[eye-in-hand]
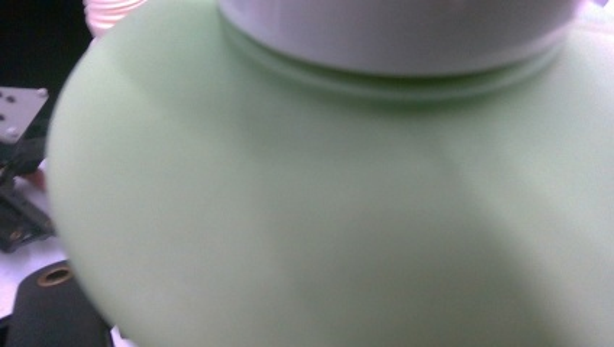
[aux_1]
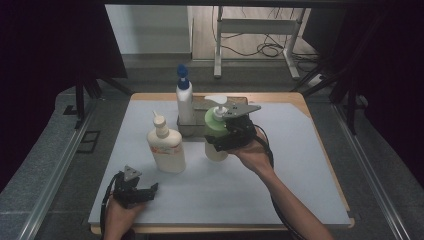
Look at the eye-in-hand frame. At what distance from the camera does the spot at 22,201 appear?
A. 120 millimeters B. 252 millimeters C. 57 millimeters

B.

